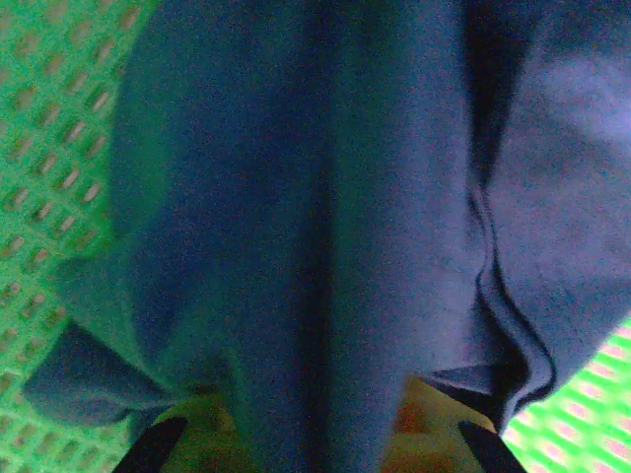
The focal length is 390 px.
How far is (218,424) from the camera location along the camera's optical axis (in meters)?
0.06

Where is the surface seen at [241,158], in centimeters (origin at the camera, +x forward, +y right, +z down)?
(9.4, -1.8, -1.9)

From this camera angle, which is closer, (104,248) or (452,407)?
(452,407)

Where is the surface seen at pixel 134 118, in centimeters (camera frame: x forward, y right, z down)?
(10.5, -5.0, -3.2)

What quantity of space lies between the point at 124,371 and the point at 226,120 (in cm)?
7.5

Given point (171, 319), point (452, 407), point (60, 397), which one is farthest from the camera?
point (60, 397)

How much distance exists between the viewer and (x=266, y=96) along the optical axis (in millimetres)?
94

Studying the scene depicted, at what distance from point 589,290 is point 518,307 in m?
0.03

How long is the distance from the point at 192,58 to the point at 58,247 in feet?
0.22

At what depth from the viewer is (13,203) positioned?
0.10 metres

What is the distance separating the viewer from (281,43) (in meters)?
0.09

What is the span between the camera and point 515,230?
99mm

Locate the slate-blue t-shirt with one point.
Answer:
[325, 217]

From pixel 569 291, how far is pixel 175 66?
12.2 cm

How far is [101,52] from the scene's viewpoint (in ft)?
0.35

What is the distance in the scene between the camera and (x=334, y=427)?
6.1 centimetres

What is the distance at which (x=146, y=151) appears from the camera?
0.336 feet
